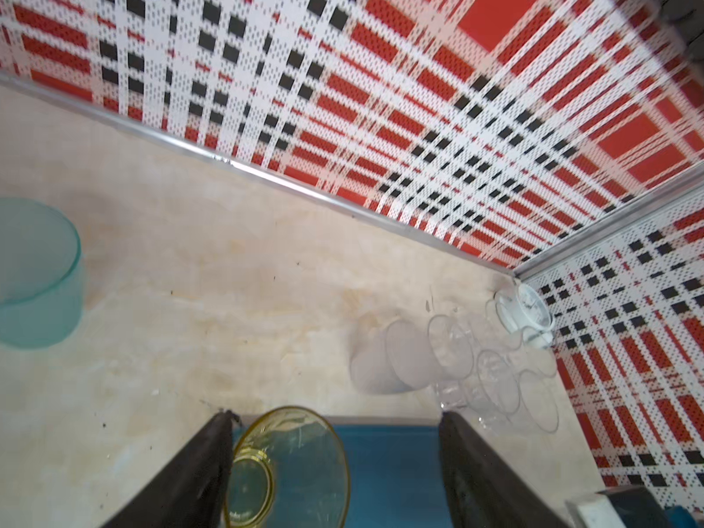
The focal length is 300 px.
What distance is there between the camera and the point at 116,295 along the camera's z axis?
301 millimetres

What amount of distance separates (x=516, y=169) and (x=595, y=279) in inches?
14.09

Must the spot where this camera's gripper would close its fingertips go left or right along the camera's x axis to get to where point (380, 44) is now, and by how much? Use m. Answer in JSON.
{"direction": "right", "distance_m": 0.043}

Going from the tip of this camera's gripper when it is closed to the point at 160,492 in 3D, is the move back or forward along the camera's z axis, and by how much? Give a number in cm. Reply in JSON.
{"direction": "back", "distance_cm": 3.4}

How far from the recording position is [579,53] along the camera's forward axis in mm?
433

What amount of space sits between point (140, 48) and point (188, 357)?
0.377 m

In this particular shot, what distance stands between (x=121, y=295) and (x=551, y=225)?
2.820ft

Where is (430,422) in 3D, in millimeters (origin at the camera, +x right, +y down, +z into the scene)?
(114, 219, 450)

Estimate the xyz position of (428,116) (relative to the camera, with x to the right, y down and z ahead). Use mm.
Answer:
(125, -229, 498)

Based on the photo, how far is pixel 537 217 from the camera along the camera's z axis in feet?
2.382

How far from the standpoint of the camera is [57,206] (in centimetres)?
30.7

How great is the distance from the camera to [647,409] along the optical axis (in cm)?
63.3

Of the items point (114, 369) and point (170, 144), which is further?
point (170, 144)

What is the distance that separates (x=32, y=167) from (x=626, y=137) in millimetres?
889

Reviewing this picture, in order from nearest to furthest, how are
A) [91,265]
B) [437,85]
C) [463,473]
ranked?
1. [463,473]
2. [91,265]
3. [437,85]

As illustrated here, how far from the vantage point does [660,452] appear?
0.606 m

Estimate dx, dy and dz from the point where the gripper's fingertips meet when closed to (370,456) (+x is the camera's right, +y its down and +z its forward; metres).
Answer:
(0.027, 0.170, 0.271)

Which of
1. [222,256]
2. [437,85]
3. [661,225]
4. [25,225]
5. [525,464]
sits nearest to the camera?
[25,225]

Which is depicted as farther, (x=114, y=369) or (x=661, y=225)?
(x=661, y=225)

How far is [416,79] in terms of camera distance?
44.4 cm

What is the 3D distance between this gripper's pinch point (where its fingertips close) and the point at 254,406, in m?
0.271

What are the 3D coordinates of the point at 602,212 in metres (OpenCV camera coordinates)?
(0.575, -0.112, 0.721)

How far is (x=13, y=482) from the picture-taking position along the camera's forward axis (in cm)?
20.9

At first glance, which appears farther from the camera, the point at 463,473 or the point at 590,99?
the point at 590,99

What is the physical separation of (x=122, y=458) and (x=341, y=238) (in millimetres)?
391

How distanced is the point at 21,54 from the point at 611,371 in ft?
3.770

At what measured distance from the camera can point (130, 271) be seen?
31.8 cm
